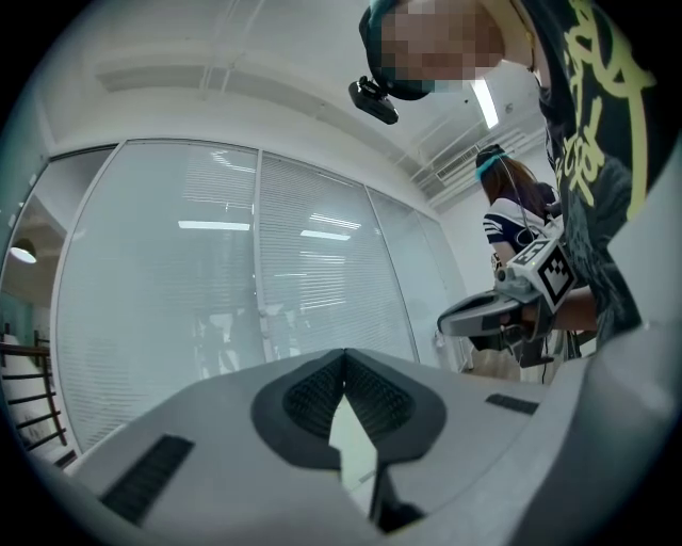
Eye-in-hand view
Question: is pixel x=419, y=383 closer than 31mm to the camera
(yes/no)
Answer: no

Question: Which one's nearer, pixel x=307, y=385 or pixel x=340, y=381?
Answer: Pixel x=307, y=385, by the look of it.

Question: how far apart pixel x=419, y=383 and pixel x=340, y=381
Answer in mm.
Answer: Approximately 57mm.

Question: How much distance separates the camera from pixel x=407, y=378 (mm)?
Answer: Somewhere near 65mm.

